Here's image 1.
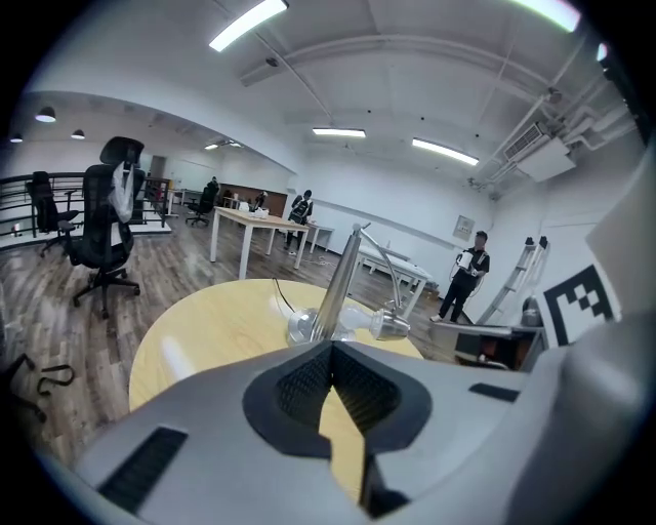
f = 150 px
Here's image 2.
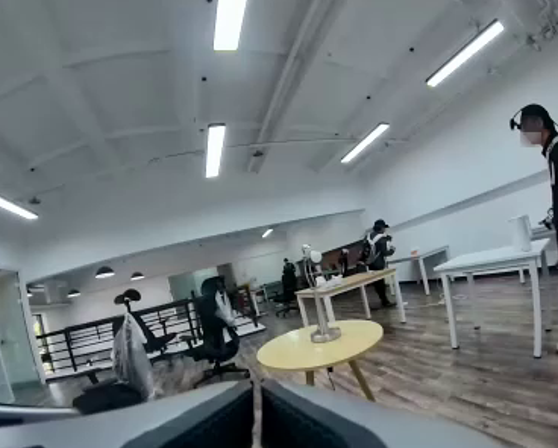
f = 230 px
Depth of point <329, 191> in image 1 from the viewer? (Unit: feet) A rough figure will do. 15
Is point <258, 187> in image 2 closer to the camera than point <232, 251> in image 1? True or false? false
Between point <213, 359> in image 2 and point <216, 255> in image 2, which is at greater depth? point <216, 255> in image 2
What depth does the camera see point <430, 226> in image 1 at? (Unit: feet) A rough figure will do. 11
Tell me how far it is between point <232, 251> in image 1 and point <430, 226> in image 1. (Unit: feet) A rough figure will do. 14
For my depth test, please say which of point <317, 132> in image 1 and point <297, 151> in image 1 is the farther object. point <297, 151> in image 1
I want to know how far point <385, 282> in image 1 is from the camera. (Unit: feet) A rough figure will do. 12
